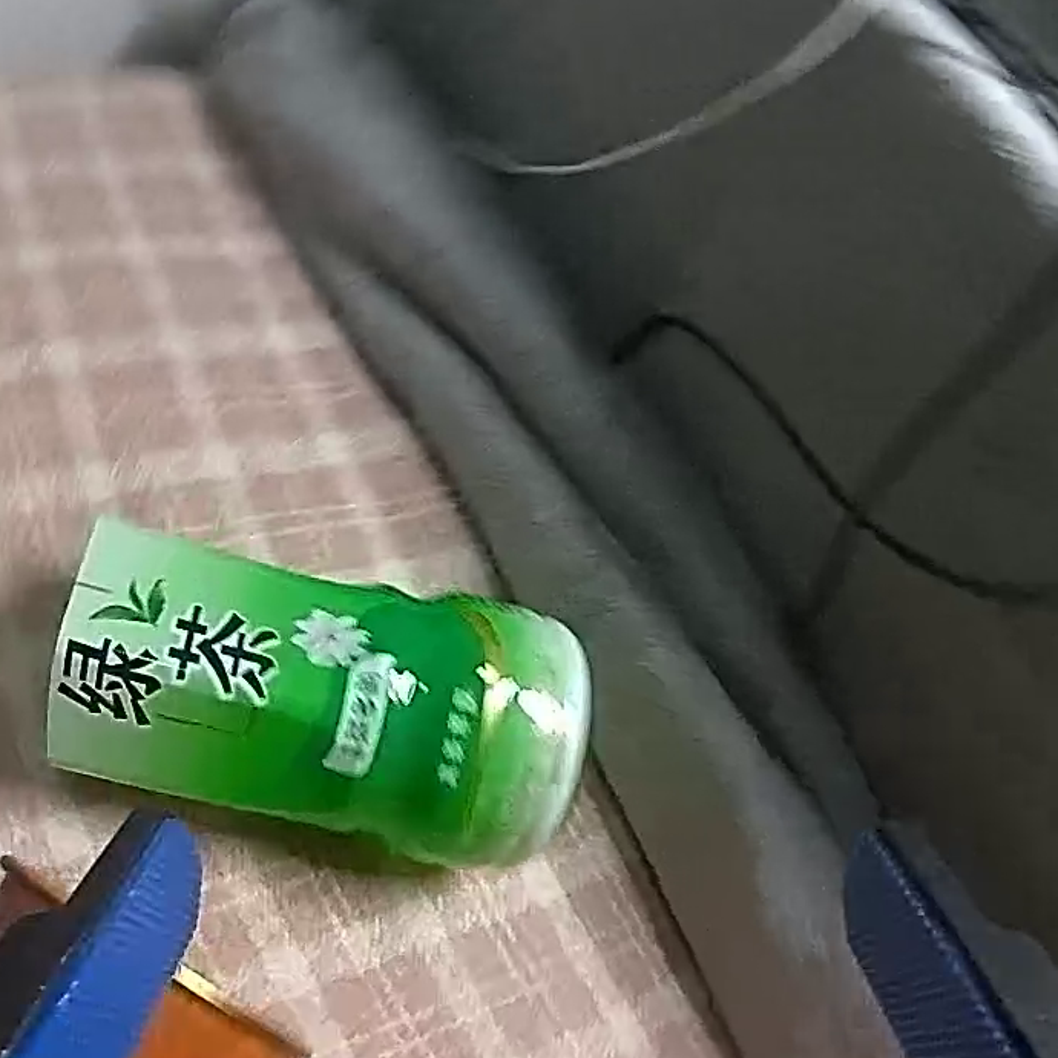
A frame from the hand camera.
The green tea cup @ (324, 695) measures 5.3cm across.
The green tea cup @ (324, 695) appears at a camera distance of 18.6cm.
